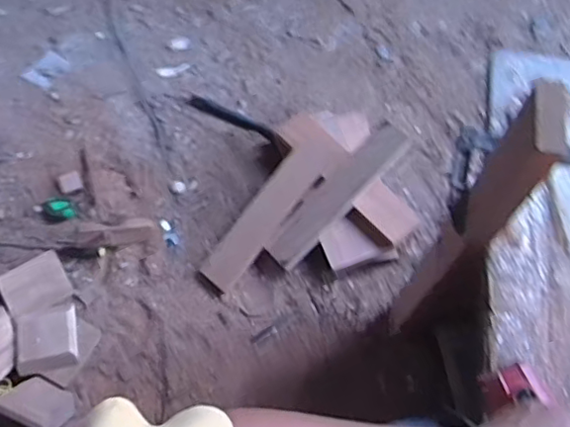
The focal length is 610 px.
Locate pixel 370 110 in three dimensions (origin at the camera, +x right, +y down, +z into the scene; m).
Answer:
(0.261, -0.314, 1.814)

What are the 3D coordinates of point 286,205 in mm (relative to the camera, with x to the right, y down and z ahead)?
(6, -23, 1614)

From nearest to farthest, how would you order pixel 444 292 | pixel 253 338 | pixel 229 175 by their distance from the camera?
1. pixel 444 292
2. pixel 253 338
3. pixel 229 175

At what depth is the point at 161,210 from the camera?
5.466 ft

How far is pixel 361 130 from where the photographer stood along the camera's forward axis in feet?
5.592

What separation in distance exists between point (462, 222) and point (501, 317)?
0.162 meters

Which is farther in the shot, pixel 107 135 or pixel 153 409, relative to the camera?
pixel 107 135

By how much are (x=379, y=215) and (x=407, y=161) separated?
10.26 inches

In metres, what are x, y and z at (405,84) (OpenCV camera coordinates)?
(0.372, -0.399, 1.834)

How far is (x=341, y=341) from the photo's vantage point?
1.518m

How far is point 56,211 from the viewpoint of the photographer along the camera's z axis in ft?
5.355

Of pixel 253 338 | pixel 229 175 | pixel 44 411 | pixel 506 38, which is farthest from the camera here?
pixel 506 38

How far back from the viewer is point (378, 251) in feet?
5.048

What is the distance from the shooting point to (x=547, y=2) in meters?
1.953

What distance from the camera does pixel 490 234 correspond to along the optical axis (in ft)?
3.025

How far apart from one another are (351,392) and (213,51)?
1107mm

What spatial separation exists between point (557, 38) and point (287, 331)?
1296 millimetres

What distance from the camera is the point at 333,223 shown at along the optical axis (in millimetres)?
1552

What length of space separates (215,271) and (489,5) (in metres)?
1.253

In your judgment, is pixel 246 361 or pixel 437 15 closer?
pixel 246 361

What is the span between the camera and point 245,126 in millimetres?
1789

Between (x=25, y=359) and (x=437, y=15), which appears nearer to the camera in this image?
(x=25, y=359)

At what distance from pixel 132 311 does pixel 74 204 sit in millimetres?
334
